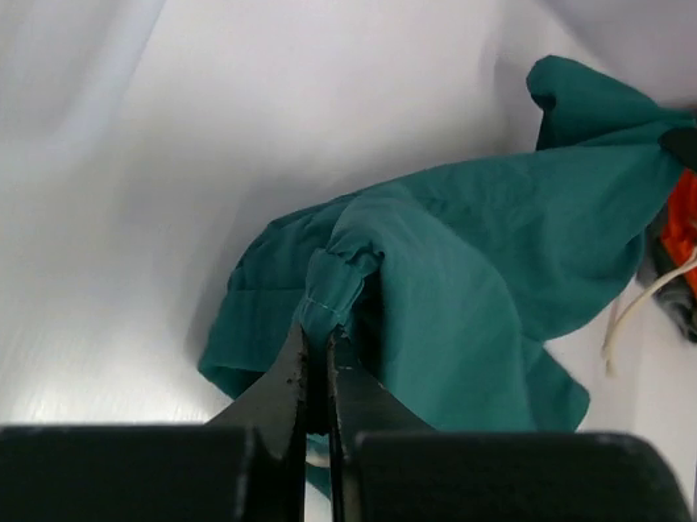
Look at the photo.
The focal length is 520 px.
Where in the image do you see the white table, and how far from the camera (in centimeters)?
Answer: (70, 306), 26.5 cm
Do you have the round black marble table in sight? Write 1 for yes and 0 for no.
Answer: 0
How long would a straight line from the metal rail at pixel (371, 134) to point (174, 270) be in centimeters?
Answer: I can't spot any metal rail.
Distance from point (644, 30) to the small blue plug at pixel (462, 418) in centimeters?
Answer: No small blue plug in view, so I can't say.
